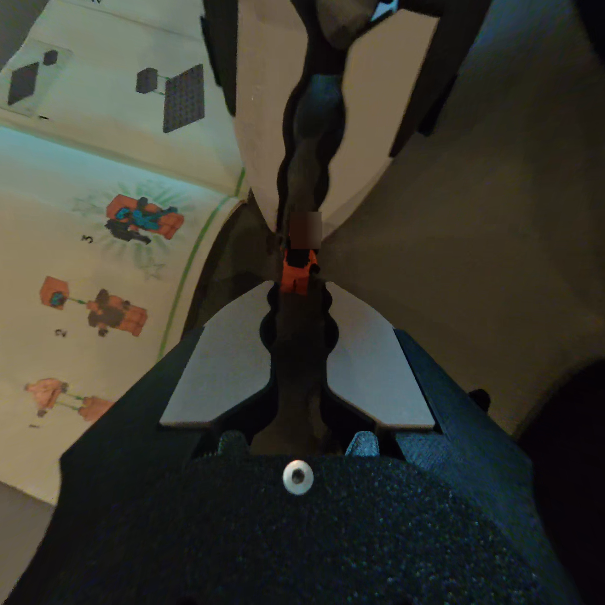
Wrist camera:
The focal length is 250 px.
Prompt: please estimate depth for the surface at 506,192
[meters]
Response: 0.159

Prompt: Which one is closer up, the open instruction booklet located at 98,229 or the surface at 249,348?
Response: surface at 249,348

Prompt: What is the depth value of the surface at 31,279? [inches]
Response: 5.0

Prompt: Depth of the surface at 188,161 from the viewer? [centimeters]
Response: 15.6

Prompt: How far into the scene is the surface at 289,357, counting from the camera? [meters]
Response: 0.145

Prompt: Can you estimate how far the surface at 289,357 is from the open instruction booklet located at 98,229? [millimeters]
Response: 117

